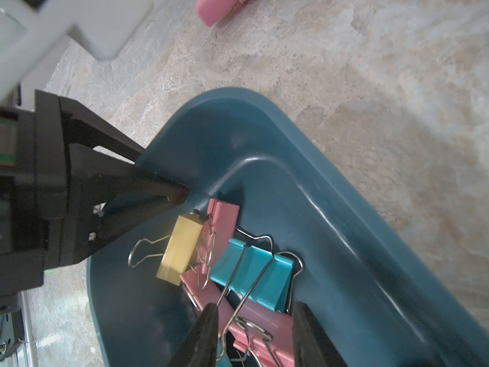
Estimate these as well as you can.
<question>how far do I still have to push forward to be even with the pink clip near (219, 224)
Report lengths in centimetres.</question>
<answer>6.5 centimetres or so.</answer>
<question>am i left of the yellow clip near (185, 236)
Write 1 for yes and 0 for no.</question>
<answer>0</answer>
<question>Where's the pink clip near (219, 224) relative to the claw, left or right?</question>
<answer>Left!</answer>
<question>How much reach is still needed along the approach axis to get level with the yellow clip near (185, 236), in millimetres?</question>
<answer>67 millimetres along the approach axis.</answer>
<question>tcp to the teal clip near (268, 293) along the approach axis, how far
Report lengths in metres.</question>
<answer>Approx. 0.027 metres.</answer>
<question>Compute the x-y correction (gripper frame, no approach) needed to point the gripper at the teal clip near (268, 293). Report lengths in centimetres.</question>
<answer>Shift 0.8 centimetres right and 2.1 centimetres down.</answer>
